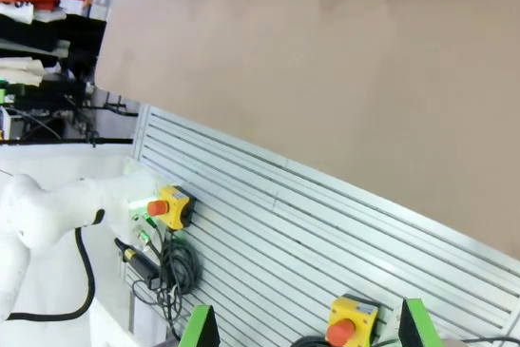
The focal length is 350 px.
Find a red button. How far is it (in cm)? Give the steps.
Pixel: (342, 330)
Endpoints: (330, 344), (349, 320)
Apparent span = sqrt((349 - 330)^2 + (344 - 320)^2) = 31 px
Actual span ≈ 4.9 cm
Depth = focal length * actual span / apparent span = 350 * 4.9 / 31 = 55.3 cm
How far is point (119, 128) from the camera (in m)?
2.290
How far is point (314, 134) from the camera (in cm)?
45.6
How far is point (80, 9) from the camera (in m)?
2.130
